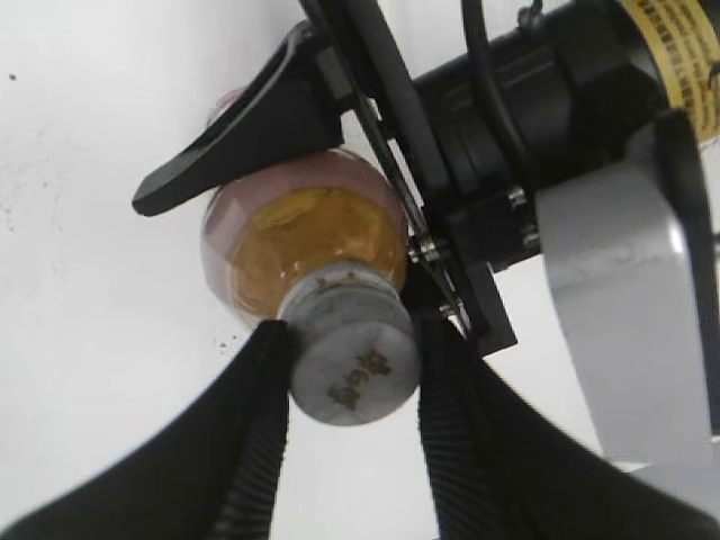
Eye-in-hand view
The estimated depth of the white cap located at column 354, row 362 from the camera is 12 cm.
